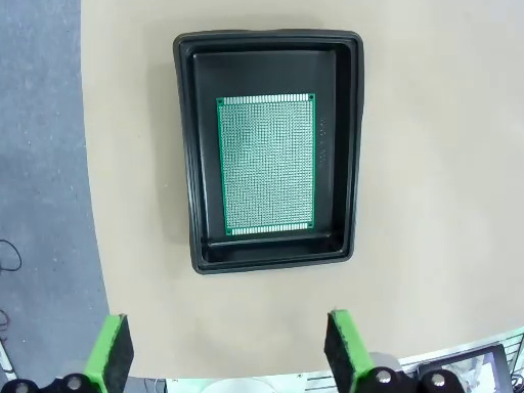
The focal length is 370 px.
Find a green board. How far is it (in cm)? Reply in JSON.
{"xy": [265, 130], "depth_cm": 29.1}
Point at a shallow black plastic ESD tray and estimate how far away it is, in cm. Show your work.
Location: (220, 63)
Opposite edges: (185, 154), (359, 140)
Apparent size = sqrt((359 - 185)^2 + (154 - 140)^2) = 175 px
Actual size ≈ 13.3 cm
Depth = focal length * actual size / apparent size = 370 * 13.3 / 175 = 28.1 cm
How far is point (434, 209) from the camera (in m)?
0.330
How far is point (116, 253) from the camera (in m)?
0.328
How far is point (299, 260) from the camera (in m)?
0.310
